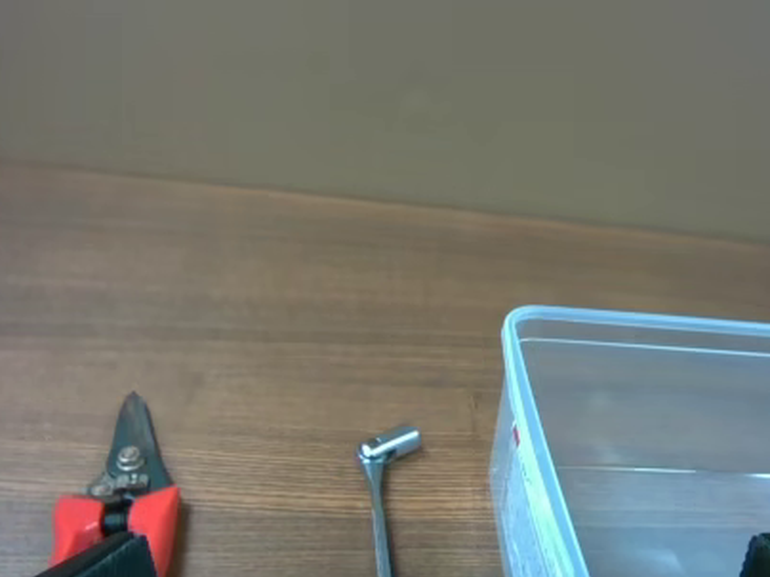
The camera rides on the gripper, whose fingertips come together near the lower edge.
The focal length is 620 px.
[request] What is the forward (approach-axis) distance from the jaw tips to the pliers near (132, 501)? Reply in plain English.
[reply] 14.4cm along the approach axis.
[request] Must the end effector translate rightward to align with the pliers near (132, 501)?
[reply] no
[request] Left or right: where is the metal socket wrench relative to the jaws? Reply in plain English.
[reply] Left, as far as I can tell.
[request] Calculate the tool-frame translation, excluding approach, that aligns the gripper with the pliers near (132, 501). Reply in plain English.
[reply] It's 14.2cm to the left and 11.1cm down.
